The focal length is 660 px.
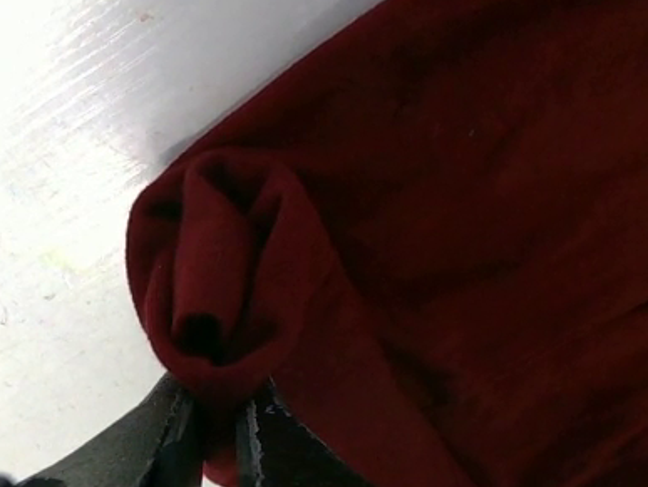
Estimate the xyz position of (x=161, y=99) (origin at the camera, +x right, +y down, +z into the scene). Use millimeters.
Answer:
(-35, -31, 140)

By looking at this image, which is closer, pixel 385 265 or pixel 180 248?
pixel 180 248

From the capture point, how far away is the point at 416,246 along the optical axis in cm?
16.6

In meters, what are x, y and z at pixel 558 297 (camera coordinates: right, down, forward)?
(0.062, 0.015, 0.182)

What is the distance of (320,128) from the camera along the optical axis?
0.146 meters

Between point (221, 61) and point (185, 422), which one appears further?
point (221, 61)

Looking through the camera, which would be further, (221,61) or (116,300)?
(116,300)

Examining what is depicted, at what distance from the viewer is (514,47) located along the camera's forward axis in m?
0.144

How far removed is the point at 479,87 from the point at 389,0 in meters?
0.028

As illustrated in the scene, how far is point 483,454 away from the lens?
21.6 centimetres

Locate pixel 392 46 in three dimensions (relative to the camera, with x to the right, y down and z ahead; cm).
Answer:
(1.4, -4.0, 13.9)

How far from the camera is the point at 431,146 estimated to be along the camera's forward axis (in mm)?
152

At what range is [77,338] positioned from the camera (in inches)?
6.87

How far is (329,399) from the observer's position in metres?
0.185

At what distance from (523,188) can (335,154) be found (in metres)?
0.046

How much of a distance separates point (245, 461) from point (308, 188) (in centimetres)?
7.9

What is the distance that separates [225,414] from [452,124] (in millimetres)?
80

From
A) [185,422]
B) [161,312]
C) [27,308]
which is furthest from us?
[27,308]

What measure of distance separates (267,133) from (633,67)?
0.260ft

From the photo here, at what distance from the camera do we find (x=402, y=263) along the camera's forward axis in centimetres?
16.9

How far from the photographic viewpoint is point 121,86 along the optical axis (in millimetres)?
137

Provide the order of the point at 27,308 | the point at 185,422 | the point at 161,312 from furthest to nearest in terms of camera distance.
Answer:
the point at 27,308, the point at 161,312, the point at 185,422

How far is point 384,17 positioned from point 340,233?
50 millimetres
